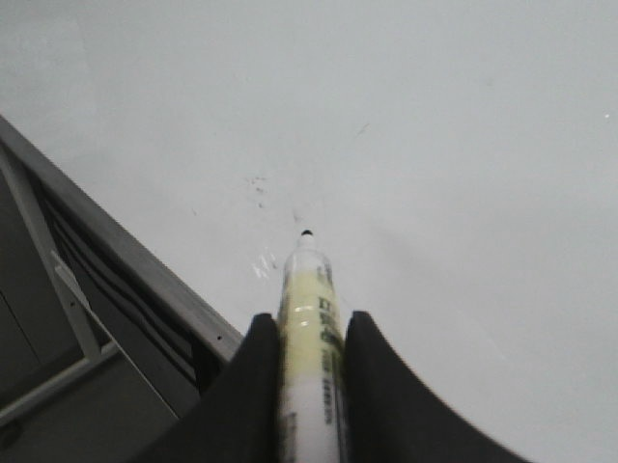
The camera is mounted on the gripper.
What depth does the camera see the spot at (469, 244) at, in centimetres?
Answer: 24.7
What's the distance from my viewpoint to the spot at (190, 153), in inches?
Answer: 14.6
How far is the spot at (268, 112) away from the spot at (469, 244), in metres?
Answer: 0.173
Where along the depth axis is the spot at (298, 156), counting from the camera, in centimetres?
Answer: 31.6
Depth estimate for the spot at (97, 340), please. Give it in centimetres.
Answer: 120.1
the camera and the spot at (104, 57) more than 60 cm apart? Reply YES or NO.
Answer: NO
